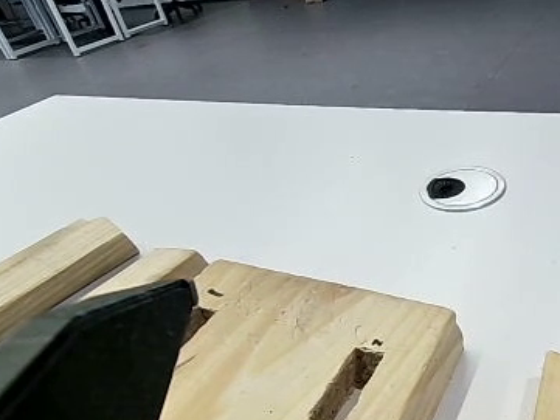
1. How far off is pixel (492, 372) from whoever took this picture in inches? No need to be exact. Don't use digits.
Seven inches
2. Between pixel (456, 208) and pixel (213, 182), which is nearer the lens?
Pixel (456, 208)
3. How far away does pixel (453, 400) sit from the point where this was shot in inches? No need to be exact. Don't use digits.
Seven inches
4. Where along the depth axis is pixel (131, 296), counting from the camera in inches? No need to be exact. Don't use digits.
Three inches
